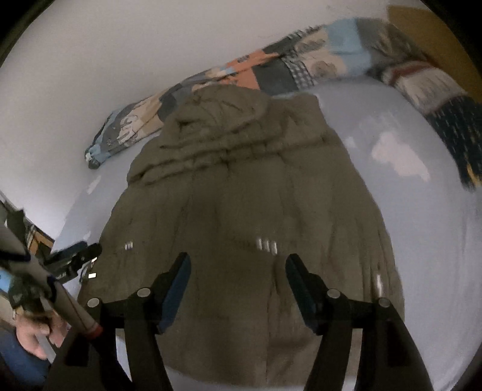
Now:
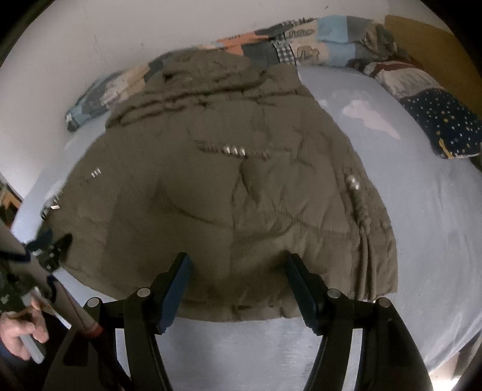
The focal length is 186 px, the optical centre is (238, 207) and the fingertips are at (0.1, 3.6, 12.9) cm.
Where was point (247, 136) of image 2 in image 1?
[277, 216]
